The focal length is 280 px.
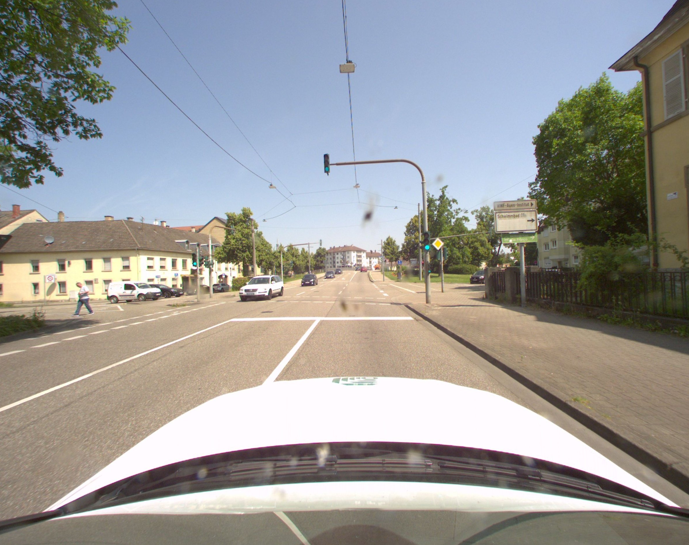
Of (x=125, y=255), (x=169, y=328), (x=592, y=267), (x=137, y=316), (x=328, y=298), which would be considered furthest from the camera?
(x=125, y=255)

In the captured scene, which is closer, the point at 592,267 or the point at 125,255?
the point at 592,267

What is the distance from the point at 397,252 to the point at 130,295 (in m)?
59.4

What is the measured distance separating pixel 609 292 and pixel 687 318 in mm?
2088

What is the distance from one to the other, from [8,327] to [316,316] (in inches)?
344

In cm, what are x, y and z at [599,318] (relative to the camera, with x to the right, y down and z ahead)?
(663, 117, 713)

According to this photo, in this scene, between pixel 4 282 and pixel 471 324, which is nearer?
pixel 471 324

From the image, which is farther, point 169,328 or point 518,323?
point 169,328

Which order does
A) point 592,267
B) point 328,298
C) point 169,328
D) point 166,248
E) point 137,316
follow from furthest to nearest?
point 166,248 > point 328,298 > point 137,316 > point 169,328 > point 592,267

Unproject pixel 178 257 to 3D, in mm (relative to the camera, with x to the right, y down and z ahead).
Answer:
(-25184, -2238, 43596)

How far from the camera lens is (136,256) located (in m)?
36.8

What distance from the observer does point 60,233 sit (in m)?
40.0

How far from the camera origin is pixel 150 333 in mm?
7788

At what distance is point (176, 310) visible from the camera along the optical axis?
44.6ft

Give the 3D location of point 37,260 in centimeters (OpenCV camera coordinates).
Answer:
(-4016, -155, 3791)

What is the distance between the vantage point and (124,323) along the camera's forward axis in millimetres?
10209

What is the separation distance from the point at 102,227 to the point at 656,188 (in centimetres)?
5437

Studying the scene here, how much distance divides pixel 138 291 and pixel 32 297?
27624 mm

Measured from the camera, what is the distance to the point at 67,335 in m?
8.22

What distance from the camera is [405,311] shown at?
1074 cm

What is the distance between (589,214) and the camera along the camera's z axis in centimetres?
1654

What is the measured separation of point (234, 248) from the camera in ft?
131

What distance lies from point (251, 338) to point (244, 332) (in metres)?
0.67
